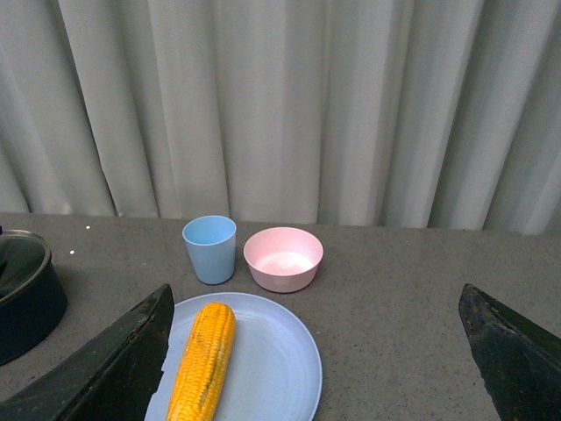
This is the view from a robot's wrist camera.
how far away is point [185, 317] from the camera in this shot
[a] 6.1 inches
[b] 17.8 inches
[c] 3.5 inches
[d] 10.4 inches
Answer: b
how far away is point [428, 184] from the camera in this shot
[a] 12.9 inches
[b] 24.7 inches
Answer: b
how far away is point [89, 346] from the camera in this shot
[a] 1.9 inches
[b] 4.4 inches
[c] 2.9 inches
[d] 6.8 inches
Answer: c
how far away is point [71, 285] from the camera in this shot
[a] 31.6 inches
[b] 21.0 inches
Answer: b
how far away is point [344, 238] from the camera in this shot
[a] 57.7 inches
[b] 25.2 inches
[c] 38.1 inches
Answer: b
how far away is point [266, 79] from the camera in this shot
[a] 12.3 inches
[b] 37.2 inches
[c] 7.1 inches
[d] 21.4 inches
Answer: d
